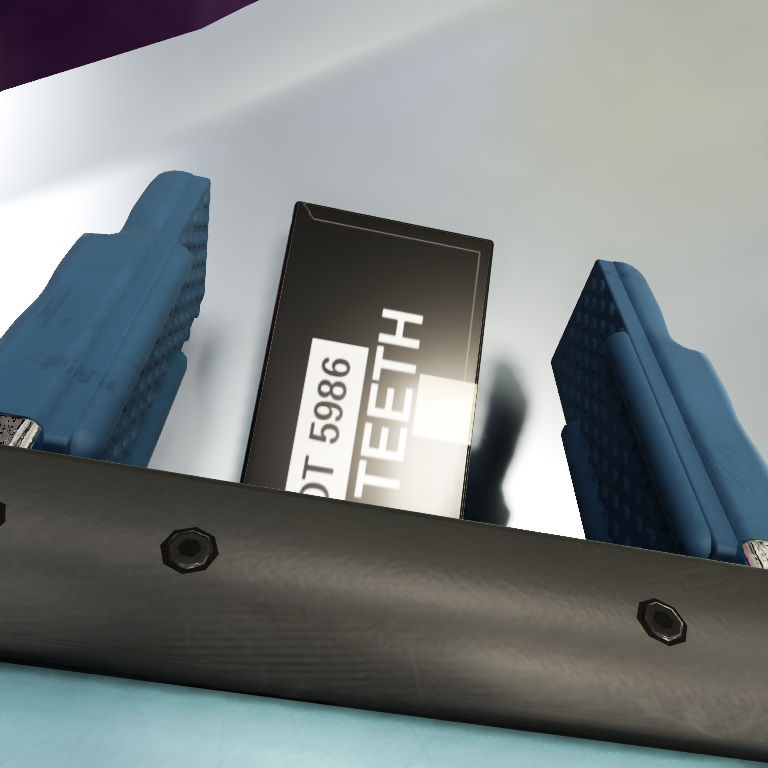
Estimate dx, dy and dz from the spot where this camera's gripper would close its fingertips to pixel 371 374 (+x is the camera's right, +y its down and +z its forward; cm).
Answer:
(-0.5, 2.1, 1.1)

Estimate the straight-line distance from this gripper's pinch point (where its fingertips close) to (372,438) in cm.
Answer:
3.6

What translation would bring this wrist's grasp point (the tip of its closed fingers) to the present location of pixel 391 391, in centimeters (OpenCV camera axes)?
(-0.1, 2.5, 1.1)

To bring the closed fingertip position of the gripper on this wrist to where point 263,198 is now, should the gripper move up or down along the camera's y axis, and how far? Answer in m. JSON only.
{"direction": "up", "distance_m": 0.026}

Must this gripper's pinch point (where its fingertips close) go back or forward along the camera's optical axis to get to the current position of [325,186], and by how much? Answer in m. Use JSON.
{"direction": "forward", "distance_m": 0.039}

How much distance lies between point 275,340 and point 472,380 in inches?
1.83

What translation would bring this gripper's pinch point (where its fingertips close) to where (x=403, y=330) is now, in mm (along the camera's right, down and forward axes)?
(2, 10, 15)

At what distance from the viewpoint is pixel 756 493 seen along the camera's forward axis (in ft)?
0.320

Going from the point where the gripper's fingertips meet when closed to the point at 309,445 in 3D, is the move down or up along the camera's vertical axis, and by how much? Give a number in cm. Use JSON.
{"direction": "down", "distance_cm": 3.6}

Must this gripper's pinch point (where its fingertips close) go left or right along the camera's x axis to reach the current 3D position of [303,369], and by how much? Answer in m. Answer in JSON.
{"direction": "left", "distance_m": 0.021}

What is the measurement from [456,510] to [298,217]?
7.8 centimetres

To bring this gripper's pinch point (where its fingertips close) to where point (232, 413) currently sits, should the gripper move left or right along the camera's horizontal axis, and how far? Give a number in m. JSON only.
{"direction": "left", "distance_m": 0.039}

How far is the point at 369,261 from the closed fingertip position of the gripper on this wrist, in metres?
0.020

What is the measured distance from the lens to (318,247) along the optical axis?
6.64 inches

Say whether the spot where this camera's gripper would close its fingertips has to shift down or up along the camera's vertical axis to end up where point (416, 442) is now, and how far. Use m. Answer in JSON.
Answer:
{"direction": "down", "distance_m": 0.036}

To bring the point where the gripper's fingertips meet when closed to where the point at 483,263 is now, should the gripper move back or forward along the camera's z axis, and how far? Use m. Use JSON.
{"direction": "forward", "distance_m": 0.022}

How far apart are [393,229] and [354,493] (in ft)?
0.211

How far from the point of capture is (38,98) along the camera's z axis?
18.5 centimetres

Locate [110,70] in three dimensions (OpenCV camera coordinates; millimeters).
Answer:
(-73, -83, 190)

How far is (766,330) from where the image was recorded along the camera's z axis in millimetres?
199
